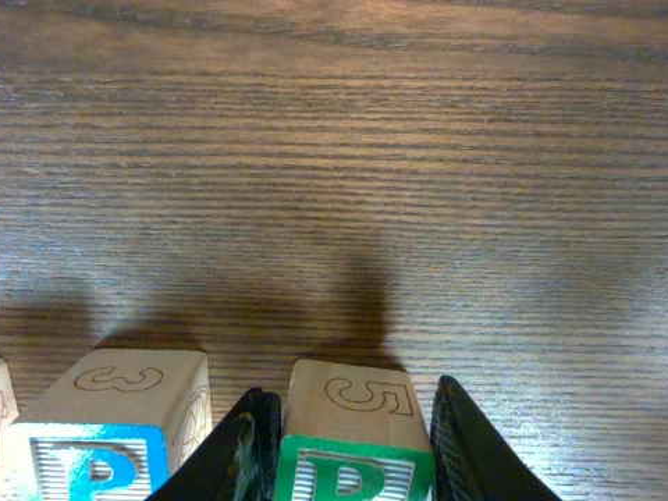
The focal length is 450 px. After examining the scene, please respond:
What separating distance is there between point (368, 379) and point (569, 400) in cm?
5.7

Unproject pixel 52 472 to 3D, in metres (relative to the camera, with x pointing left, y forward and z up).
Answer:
(0.056, 0.090, -0.044)

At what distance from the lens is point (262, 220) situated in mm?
107

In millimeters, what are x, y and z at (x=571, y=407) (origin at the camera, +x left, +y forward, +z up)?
(-63, 118, -42)

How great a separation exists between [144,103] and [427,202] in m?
0.068

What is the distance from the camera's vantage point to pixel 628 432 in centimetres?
12.0

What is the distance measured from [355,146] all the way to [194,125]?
3.7 cm

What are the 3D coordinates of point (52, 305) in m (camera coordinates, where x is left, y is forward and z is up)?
(0.070, 0.113, -0.014)

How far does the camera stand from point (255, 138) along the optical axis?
0.103 m

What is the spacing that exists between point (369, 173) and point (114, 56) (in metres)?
0.061

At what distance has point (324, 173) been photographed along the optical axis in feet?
0.343

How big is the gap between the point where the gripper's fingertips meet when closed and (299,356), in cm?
2.3

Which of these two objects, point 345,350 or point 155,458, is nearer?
point 155,458

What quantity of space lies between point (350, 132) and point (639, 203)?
7.0cm

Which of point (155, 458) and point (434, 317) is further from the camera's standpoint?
point (434, 317)

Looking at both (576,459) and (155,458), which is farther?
(576,459)

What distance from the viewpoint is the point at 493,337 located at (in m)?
0.114

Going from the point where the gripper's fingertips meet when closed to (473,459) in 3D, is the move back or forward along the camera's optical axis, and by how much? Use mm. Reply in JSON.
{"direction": "back", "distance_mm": 32}

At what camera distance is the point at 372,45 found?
3.84 inches

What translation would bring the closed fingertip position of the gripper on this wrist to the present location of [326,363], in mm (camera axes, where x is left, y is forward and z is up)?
(2, 17, 6)

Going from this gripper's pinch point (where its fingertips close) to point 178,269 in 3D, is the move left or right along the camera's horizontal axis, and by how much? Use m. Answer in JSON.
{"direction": "left", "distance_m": 0.038}

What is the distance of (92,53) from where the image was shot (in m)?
0.099

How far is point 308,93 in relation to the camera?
3.95 inches

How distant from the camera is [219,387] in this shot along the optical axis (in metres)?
0.118

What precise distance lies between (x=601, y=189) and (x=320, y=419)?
82mm
